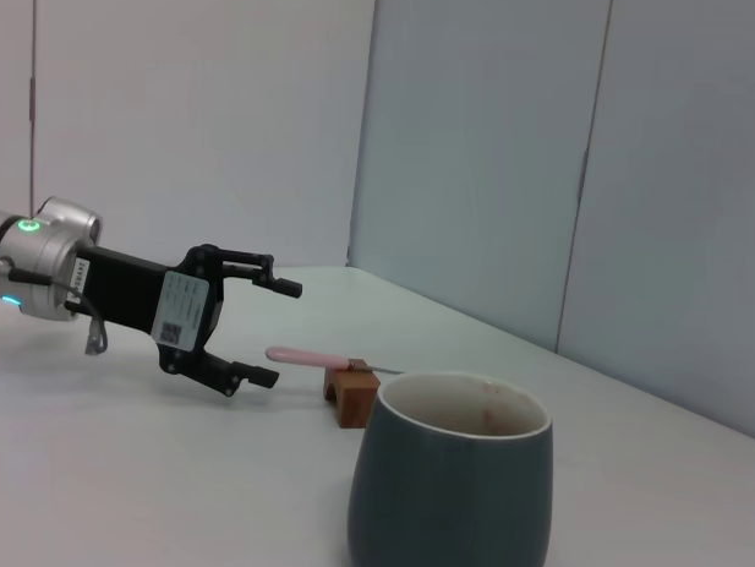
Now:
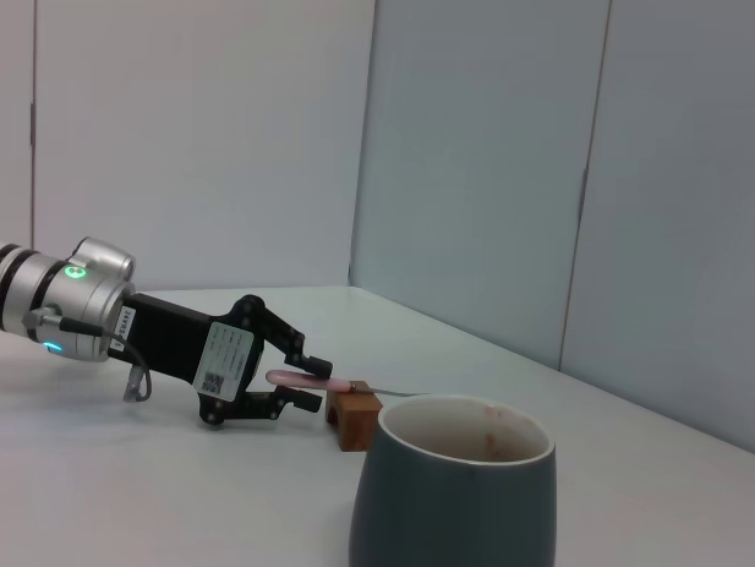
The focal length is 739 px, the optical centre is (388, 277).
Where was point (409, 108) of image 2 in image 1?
[409, 88]
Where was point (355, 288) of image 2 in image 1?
[353, 268]
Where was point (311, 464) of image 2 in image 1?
[309, 440]
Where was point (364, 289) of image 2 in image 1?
[362, 270]
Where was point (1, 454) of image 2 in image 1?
out of view
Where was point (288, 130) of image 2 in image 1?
[287, 109]
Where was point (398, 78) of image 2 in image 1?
[399, 58]
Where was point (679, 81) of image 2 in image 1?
[681, 63]
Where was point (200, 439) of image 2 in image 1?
[198, 414]
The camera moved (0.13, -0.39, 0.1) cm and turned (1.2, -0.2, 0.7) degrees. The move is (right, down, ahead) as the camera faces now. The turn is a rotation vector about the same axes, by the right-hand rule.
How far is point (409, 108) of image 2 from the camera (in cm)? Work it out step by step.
Same point in image 1: (409, 88)
Lens distortion: small
With the camera's turn undone = (409, 88) rotated by (-1.2, 0.2, -0.7) degrees = (409, 104)
Disparity in y = 104 - 108 = -4 px, too small to triangulate
Estimated depth ≈ 92.6 cm
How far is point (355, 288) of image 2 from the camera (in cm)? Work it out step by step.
Same point in image 1: (353, 268)
Lens distortion: small
With the camera's turn undone = (353, 268) rotated by (-1.2, 0.2, -0.7) degrees = (356, 284)
Disparity in y = 284 - 288 = -4 px, too small to triangulate
Estimated depth ≈ 102.7 cm
